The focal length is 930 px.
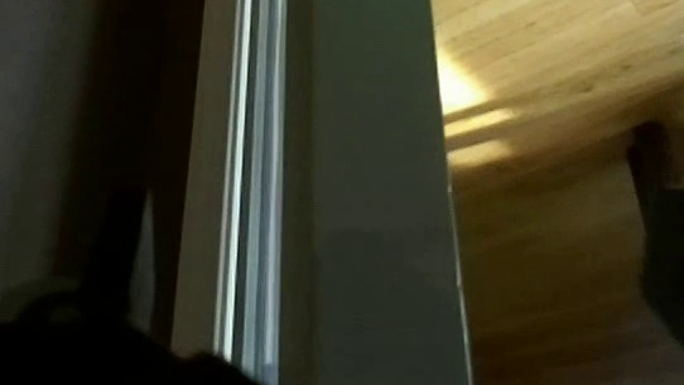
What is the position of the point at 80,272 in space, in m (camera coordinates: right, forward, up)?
(-0.307, 1.068, -0.094)

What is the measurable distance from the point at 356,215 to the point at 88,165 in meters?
0.969

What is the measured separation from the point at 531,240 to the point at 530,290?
33.3 centimetres

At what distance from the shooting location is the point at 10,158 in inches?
40.43

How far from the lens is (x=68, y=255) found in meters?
1.059

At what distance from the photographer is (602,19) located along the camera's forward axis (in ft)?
6.329

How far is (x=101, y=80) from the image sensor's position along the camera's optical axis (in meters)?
1.199

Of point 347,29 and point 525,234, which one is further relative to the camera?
point 525,234

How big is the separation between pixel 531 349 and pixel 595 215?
0.920m

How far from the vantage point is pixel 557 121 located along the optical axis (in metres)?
2.243

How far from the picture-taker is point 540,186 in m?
2.503

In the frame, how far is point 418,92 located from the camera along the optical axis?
0.789ft

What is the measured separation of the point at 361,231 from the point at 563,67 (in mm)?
1928

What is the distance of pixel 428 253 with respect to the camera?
217 millimetres

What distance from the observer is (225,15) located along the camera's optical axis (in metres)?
1.263

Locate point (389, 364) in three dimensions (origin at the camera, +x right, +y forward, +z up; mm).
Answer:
(9, 200, -36)

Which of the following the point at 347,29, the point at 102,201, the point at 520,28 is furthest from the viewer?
the point at 520,28

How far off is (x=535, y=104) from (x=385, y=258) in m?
2.031

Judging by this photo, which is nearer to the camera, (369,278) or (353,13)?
(369,278)

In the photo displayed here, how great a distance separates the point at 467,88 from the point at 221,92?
1064mm

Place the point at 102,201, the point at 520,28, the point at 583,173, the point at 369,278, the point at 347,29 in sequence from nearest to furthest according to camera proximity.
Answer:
the point at 369,278
the point at 347,29
the point at 102,201
the point at 520,28
the point at 583,173

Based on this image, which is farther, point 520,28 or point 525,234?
point 525,234

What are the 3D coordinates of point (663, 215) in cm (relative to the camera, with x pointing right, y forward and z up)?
(5.3, 16.3, -0.3)
